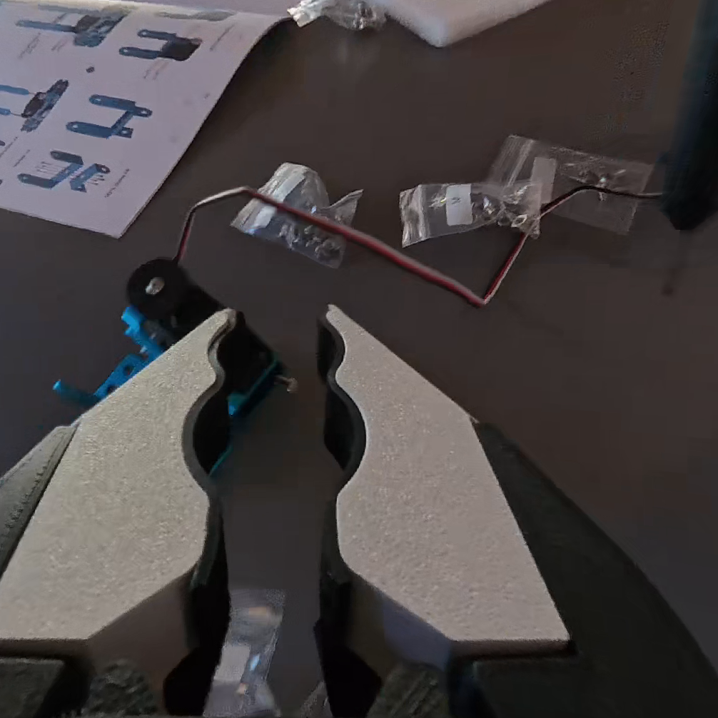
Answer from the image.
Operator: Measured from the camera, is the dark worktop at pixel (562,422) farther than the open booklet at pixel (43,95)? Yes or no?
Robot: no
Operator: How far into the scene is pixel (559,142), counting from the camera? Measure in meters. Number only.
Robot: 0.29
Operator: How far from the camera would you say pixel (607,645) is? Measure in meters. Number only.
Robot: 0.07
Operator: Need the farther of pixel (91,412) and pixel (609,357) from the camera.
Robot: pixel (609,357)
